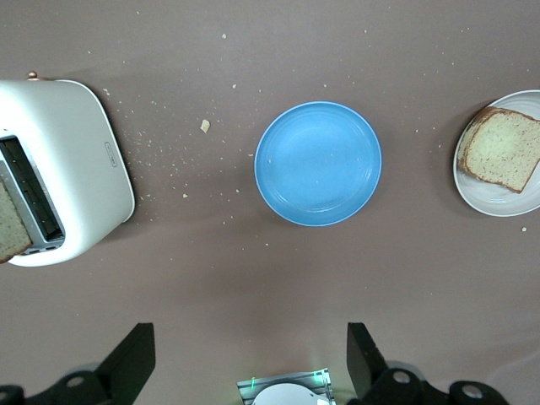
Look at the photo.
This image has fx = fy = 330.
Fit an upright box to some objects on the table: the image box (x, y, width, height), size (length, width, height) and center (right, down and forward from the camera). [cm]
- blue plate: [255, 101, 126, 125], [19.4, 19.3, 1.7], [7.6, -5.8, 52.4] cm

